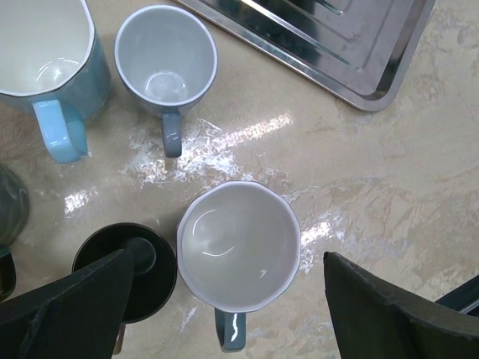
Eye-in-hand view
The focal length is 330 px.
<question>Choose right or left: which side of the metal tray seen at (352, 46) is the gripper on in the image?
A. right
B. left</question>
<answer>B.</answer>
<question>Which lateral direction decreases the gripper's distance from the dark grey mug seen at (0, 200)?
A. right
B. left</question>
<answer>B.</answer>
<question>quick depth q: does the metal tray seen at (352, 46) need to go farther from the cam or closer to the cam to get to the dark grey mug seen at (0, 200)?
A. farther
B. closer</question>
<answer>B.</answer>
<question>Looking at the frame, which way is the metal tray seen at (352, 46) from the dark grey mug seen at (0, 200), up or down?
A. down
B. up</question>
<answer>B.</answer>
